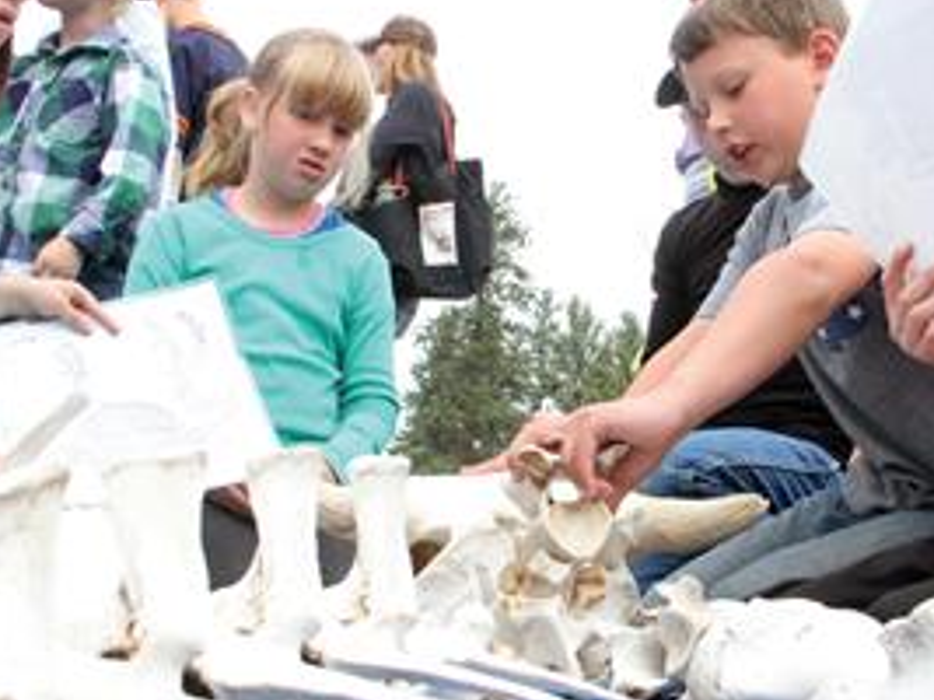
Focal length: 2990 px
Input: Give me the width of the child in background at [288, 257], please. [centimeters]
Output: 29.7
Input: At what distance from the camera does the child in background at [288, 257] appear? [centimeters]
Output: 350.7
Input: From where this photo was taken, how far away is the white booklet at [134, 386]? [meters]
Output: 2.834
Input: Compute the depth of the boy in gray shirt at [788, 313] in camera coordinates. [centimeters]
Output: 271.3
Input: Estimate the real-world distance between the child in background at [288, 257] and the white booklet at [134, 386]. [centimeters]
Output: 69.7
